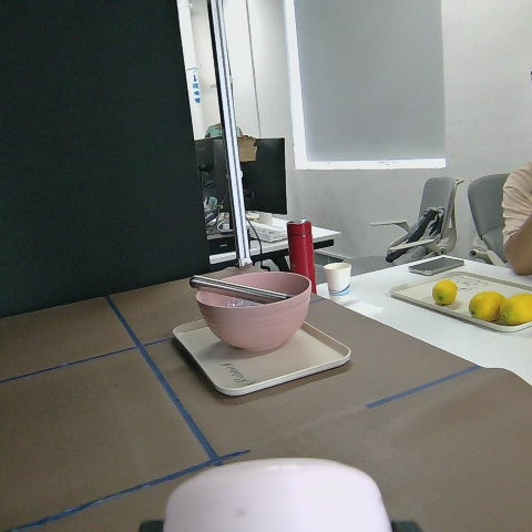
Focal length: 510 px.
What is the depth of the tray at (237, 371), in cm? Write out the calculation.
Real size ≈ 25.3 cm
Edge pixels: (192, 357), (347, 360)
Size in pixels = √((347 - 192)² + (360 - 357)²) = 155 px
Depth = focal length · real size / size in pixels = 510 · 25.3 / 155 = 83.2 cm
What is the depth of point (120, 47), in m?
1.247
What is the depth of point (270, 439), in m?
0.606
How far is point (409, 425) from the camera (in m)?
0.601
